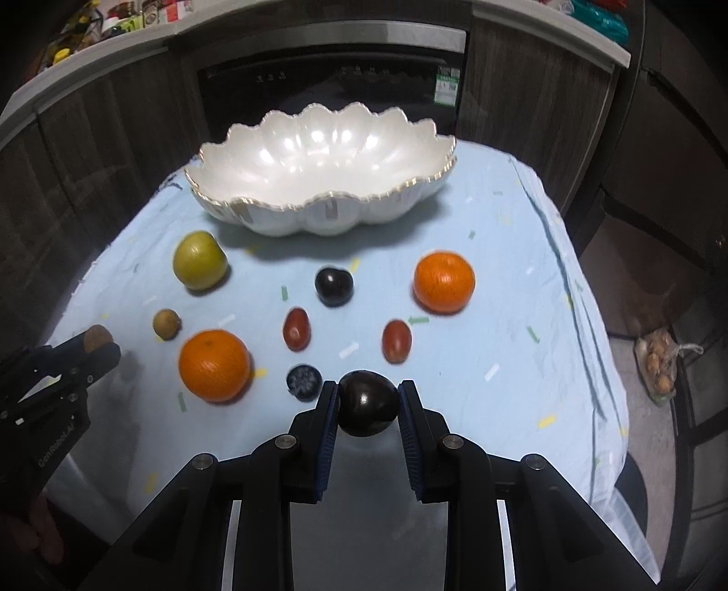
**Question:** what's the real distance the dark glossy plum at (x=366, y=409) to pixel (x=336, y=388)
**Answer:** 1.5 centimeters.

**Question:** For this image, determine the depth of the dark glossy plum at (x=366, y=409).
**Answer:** 10.4 centimeters.

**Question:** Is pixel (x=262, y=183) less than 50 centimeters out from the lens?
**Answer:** Yep.

